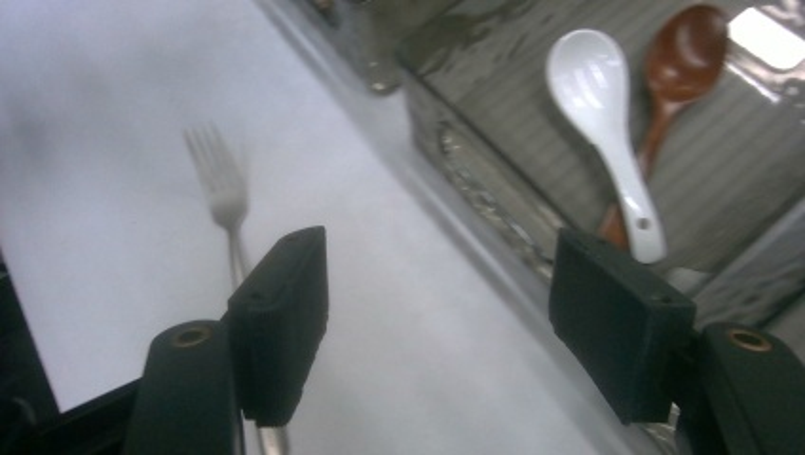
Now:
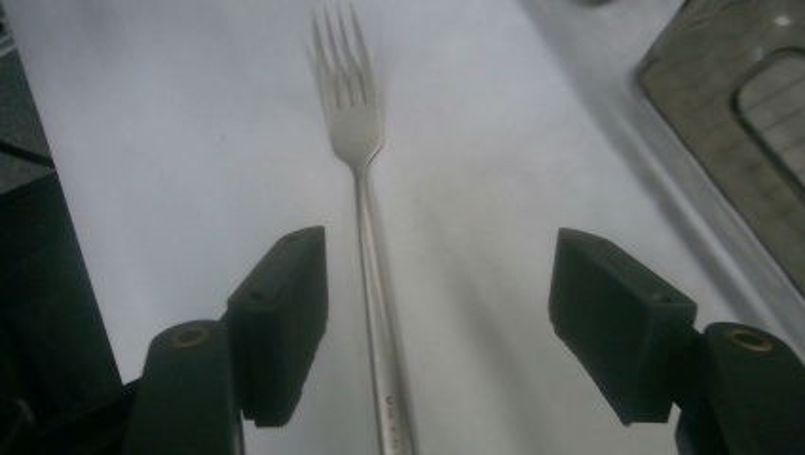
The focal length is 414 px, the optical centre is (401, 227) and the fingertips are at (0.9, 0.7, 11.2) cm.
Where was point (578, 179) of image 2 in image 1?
[382, 213]
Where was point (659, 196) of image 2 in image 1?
[437, 216]
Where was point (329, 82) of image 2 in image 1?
[204, 175]
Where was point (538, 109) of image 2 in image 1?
[352, 170]
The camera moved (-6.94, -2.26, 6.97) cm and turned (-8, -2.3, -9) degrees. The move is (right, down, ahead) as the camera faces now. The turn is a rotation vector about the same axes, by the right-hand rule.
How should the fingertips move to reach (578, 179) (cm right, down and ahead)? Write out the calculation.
Same point in image 1: (382, 213)
Lens distortion: small
With the camera's turn undone = (382, 213) rotated by (8, 2.3, 9) degrees = (405, 153)
Parallax in x = 405 − 578 = -173 px
Pixels from centre = 405 − 401 = 4 px
Depth = (focal length × move right − pixels from centre × move ahead) ÷ parallax = (414 × (-6.94) − 4 × 6.97) ÷ (-173) = (-2873.16 − 27.88) ÷ (-173) = -2901.04 ÷ (-173) = 16.8 cm
Right of the camera = (x − centre x) × depth ÷ focal length = (578 − 401) × 16.8 ÷ 414 = 7.2 cm
Down from the camera = (y − centre y) × depth ÷ focal length = (179 − 227) × 16.8 ÷ 414 = -1.9 cm
Offset = (right, down, depth) − fingertips = (7.2, -1.9, 16.8) − (0.9, 0.7, 11.2) = (6.3, -2.6, 5.6) cm
If I closed now, would that point be between the fingertips? no
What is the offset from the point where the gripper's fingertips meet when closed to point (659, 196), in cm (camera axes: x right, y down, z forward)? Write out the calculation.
Same point in image 1: (437, 216)
Lens distortion: small
With the camera's turn undone = (437, 216) rotated by (8, 2.3, 9) degrees = (460, 165)
Parallax in x = 460 − 659 = -199 px
Pixels from centre = 460 − 401 = 59 px
Depth = (focal length × move right − pixels from centre × move ahead) ÷ parallax = (414 × (-6.94) − 59 × 6.97) ÷ (-199) = (-2873.16 − 411.23) ÷ (-199) = -3284.39 ÷ (-199) = 16.5 cm
Right of the camera = (x − centre x) × depth ÷ focal length = (659 − 401) × 16.5 ÷ 414 = 10.3 cm
Down from the camera = (y − centre y) × depth ÷ focal length = (196 − 227) × 16.5 ÷ 414 = -1.2 cm
Offset = (right, down, depth) − fingertips = (10.3, -1.2, 16.5) − (0.9, 0.7, 11.2) = (9.4, -1.9, 5.3) cm
If I closed now, would that point be between the fingertips? no
